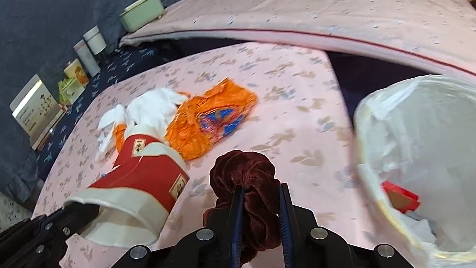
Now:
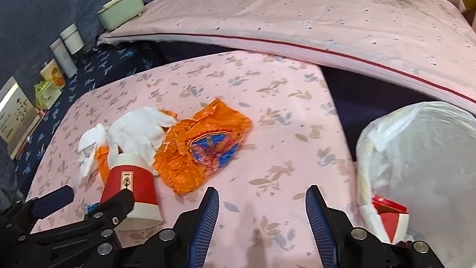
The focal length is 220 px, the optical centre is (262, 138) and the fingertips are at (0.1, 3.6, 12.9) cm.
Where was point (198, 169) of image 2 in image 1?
[204, 136]
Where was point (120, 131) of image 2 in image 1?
[137, 109]
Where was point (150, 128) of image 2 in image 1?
[165, 106]
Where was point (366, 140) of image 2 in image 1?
[364, 107]
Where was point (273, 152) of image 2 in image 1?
[276, 122]
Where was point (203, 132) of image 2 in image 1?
[212, 108]
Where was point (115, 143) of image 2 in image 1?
[132, 120]
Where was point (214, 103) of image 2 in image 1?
[223, 82]
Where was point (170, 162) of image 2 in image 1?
[180, 132]
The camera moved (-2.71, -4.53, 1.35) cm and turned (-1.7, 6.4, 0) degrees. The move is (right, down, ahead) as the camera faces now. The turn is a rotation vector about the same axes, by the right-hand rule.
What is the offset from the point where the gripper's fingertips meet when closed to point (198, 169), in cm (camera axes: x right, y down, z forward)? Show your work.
In image 1: (204, 136)
Lens distortion: small
Corrected for the turn = (204, 136) rotated by (1.7, -6.4, 0) degrees = (177, 129)
Parallax in y = 129 - 169 = -40 px
Pixels from centre = 129 - 138 = -9 px
Depth = (focal length × move down - pixels from centre × move ahead) / parallax = (220 × (-4.53) - (-9) × 1.35) / (-40) = (-996.6 - (-12.15)) / (-40) = -984.45 / (-40) = 24.6 cm
Right of the camera ≈ -7.4 cm
Down from the camera ≈ 3.6 cm
From the fingertips = (right, down, depth) - fingertips = (-7.4, 3.6, 24.6) - (0.1, 3.6, 12.9) = (-7.5, 0.0, 11.7) cm
Between the fingers? no
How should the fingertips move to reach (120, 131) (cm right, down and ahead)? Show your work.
In image 1: (137, 109)
Lens distortion: too large to triangulate
Depth ≈ 26.5 cm
Right of the camera ≈ -20.1 cm
Down from the camera ≈ -1.0 cm
From the fingertips = (right, down, depth) - fingertips = (-20.1, -1.0, 26.5) - (0.1, 3.6, 12.9) = (-20.2, -4.6, 13.6) cm
Between the fingers? no
